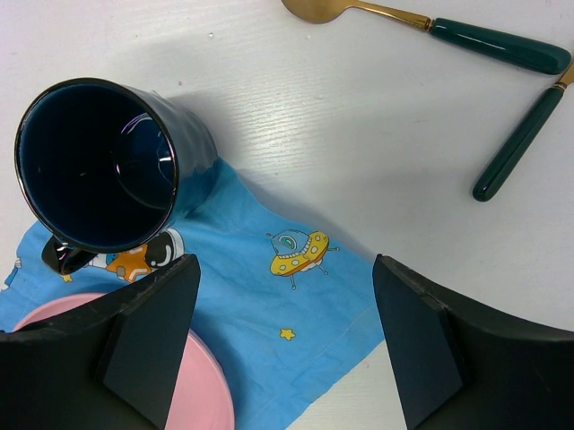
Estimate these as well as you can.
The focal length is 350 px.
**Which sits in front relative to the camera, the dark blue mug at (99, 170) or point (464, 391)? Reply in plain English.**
In the depth comparison of the dark blue mug at (99, 170) and point (464, 391), the closer one is point (464, 391).

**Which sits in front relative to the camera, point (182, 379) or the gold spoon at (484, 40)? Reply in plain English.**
In the depth comparison of point (182, 379) and the gold spoon at (484, 40), the closer one is the gold spoon at (484, 40).

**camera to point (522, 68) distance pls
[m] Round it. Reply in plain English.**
The distance between the lens and point (522, 68) is 0.23 metres.

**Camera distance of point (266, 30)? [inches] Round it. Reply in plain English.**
Relative to the camera, point (266, 30) sits at a depth of 9 inches.

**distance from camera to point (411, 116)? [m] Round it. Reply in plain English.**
From the lens, point (411, 116) is about 0.24 metres away.

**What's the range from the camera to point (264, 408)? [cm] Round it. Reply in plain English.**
The estimated depth of point (264, 408) from the camera is 29 centimetres.

